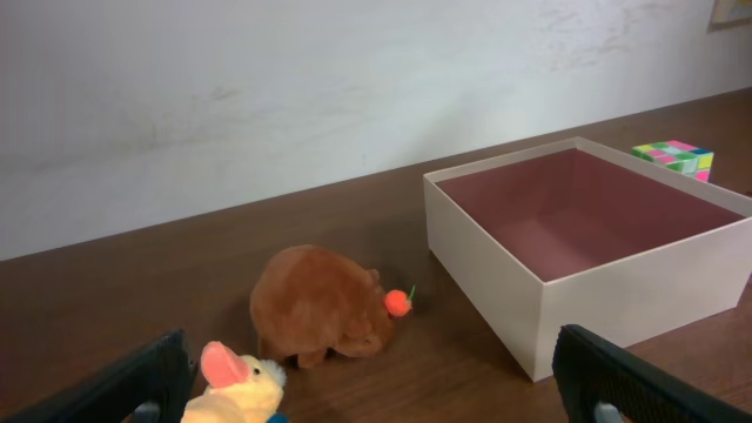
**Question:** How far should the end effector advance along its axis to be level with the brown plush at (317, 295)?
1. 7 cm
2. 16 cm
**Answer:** 2

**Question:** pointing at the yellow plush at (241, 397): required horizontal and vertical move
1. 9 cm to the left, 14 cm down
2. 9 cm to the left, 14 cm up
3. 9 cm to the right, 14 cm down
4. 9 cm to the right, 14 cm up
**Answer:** 1

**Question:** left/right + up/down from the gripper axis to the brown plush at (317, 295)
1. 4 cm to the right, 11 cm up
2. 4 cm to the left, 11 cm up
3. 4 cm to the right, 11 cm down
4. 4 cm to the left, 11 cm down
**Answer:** 4

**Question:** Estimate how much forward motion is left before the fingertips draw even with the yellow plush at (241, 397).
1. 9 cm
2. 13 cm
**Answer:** 1

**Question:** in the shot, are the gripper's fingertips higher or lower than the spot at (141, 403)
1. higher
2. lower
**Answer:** 1

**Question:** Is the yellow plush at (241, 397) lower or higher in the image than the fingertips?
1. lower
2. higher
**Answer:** 1

